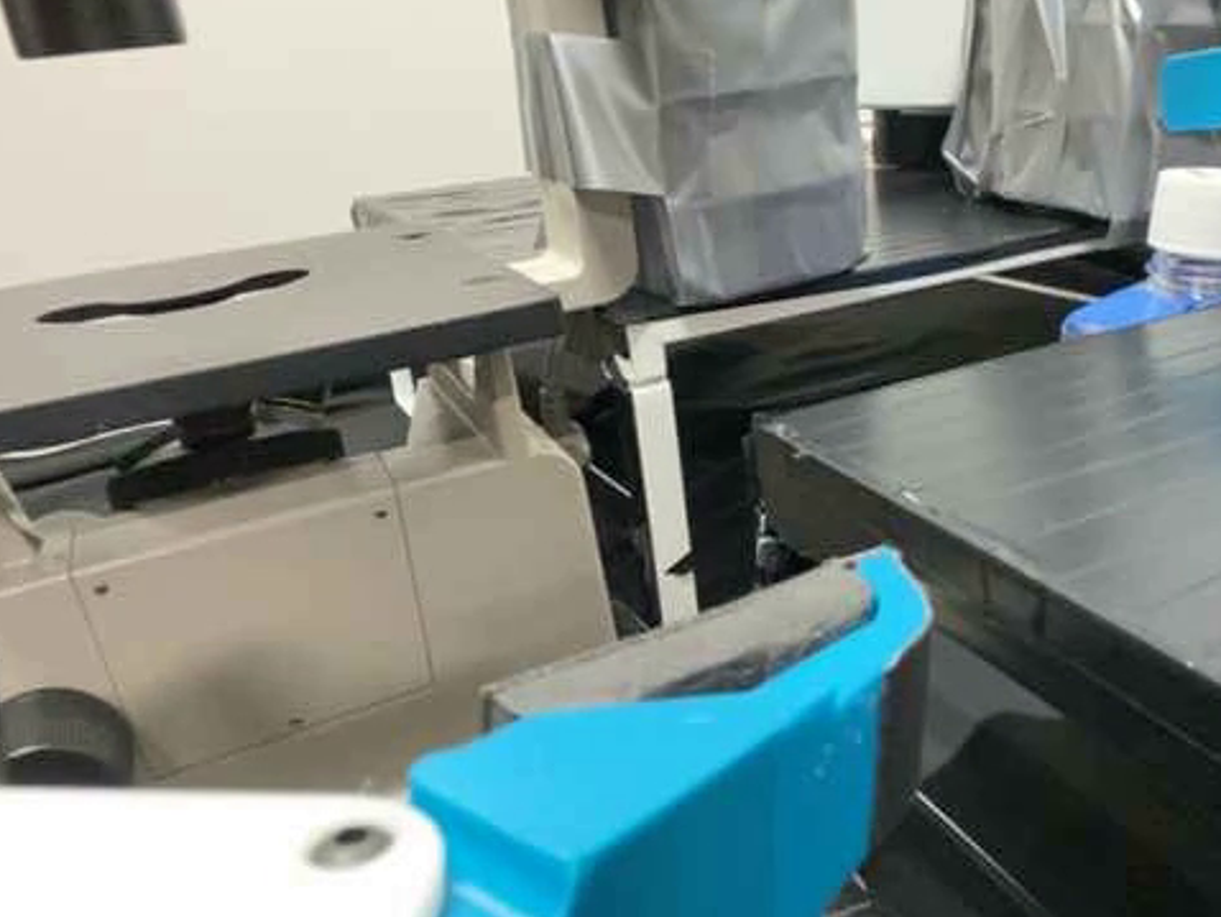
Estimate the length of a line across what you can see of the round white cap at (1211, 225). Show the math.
True size ≈ 3.0 cm
Endpoints: (1208, 256), (1217, 169)
Apparent size = √((1217 - 1208)² + (256 - 169)²) = 87 px
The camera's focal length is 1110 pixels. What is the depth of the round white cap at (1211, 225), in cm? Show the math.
Distance = focal length · true size / apparent size = 1110 · 3.0 / 87 = 38.3 cm
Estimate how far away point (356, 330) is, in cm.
31.5
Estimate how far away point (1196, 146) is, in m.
0.468
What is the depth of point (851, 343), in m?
0.859
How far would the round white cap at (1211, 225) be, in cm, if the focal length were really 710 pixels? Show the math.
Distance = focal length · true size / apparent size = 710 · 3.0 / 87 = 24.5 cm
